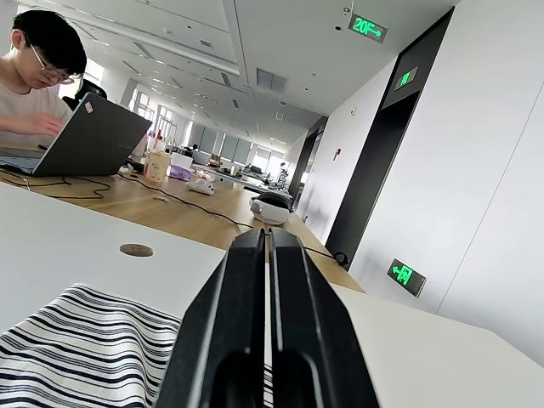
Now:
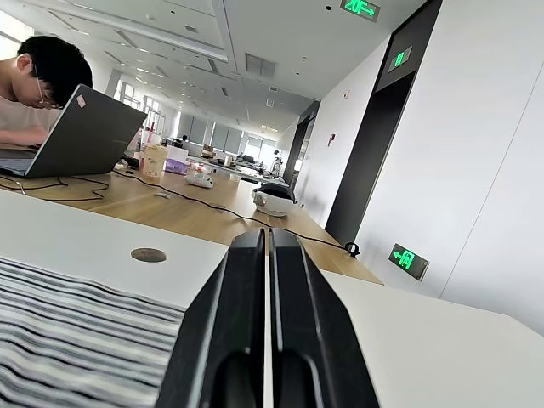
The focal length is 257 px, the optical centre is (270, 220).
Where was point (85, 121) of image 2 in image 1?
[92, 126]
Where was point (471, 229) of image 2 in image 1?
[468, 246]
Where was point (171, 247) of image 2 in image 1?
[160, 246]
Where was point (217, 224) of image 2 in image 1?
[209, 228]
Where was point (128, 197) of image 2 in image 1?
[128, 198]
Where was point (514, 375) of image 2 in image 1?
[480, 386]
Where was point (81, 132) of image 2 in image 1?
[87, 135]
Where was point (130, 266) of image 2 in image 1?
[116, 258]
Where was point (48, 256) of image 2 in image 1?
[41, 244]
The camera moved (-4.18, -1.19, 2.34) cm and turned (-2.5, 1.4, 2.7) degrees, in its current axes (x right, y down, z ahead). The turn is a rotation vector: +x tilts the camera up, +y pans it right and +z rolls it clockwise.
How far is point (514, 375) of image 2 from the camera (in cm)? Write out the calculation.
Same point in image 1: (480, 386)
Lens distortion: too large to triangulate
Estimated depth ≈ 34.2 cm
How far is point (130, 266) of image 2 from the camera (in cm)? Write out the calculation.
Same point in image 1: (116, 258)
Lens distortion: small
With the camera's turn undone = (116, 258) rotated by (2.5, -1.4, -2.7) degrees = (110, 254)
Parallax in x = 110 - 130 = -20 px
Pixels from centre = 110 - 270 = -160 px
Depth = (focal length × move right - pixels from centre × move ahead) / parallax = (257 × (-4.18) - (-160) × 2.34) / (-20) = (-1074.26 - (-374.4)) / (-20) = -699.86 / (-20) = 35.0 cm
